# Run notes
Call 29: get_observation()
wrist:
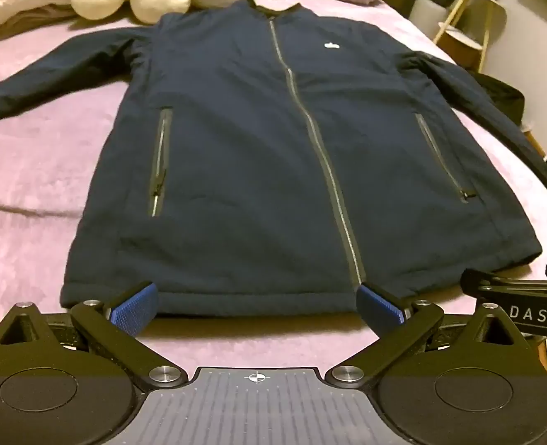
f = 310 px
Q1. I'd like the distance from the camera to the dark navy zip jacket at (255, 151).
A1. 353 millimetres

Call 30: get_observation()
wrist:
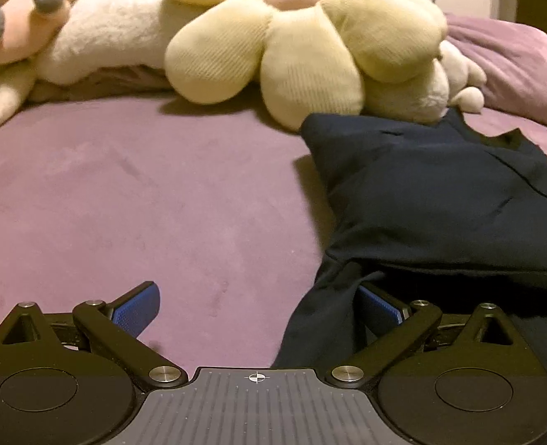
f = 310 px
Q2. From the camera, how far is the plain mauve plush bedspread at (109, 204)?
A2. 270 millimetres

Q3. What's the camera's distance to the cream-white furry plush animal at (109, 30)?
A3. 473 millimetres

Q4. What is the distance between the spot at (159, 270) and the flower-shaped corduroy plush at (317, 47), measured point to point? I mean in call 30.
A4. 349 millimetres

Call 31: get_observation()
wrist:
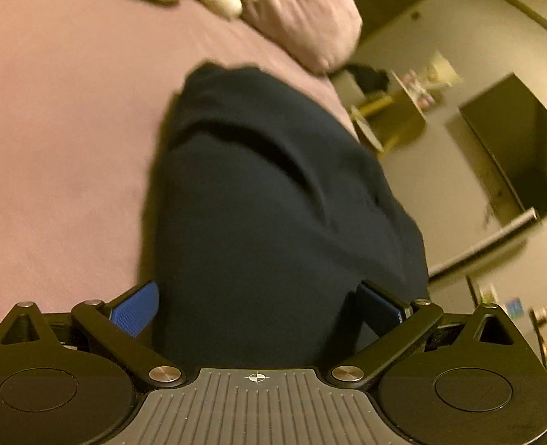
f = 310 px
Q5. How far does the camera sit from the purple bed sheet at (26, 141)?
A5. 151 millimetres

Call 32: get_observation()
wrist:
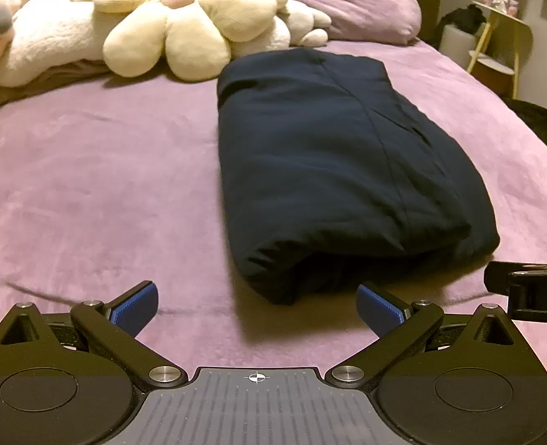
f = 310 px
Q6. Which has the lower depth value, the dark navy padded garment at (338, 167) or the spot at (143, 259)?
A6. the dark navy padded garment at (338, 167)

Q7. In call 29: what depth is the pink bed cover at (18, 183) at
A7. 289 millimetres

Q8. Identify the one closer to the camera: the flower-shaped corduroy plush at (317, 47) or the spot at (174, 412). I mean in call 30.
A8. the spot at (174, 412)

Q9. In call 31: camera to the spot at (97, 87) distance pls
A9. 218 millimetres

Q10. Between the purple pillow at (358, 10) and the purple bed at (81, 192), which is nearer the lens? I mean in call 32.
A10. the purple bed

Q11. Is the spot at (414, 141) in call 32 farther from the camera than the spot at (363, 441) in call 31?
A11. yep

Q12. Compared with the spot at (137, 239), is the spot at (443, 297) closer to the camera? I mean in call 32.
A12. yep

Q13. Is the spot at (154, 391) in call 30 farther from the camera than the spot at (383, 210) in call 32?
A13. nope

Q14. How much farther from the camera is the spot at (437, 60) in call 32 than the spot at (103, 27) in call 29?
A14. 177 millimetres

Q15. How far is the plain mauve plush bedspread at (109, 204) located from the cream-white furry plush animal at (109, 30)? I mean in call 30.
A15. 457 millimetres

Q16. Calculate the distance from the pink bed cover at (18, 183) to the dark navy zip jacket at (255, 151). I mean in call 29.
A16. 305 millimetres

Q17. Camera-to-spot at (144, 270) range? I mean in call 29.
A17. 252 millimetres

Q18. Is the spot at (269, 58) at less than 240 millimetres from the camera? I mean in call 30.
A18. nope

